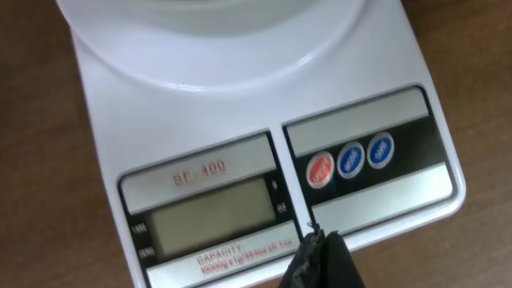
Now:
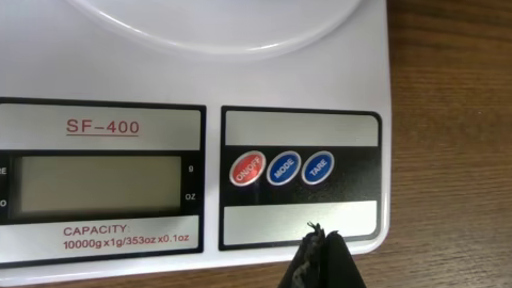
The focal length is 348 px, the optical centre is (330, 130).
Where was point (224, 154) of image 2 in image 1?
[297, 164]
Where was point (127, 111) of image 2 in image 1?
[211, 155]
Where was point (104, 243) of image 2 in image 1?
[228, 262]
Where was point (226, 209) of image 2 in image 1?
[314, 208]
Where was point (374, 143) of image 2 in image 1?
[425, 112]
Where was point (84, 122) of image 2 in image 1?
[184, 173]
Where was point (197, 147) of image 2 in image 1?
[274, 165]
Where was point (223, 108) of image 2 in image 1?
[283, 125]
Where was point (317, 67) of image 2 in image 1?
[350, 64]
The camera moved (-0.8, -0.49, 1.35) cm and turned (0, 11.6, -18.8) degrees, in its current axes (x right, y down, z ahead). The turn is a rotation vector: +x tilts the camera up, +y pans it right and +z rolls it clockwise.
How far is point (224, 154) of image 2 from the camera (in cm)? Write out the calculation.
In image 1: (297, 164)
Lens distortion: small
Without the rotation = (297, 164) rotated by (0, -11.6, 18.8) degrees = (215, 141)
Disparity in y = 141 - 154 = -13 px
Pixels from centre = 141 - 130 = 11 px
Depth = (focal length · move down - pixels from centre · move ahead) / disparity = (348 · (-0.49) - 11 · 1.35) / (-13) = (-170.52 - 14.85) / (-13) = -185.37 / (-13) = 14.3 cm
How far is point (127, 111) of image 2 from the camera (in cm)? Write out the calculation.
In image 1: (211, 155)
Lens distortion: small
Without the rotation = (211, 155) rotated by (0, -11.6, 18.8) degrees = (124, 102)
Disparity in y = 102 - 111 = -9 px, too small to triangulate
Depth ≈ 12.5 cm
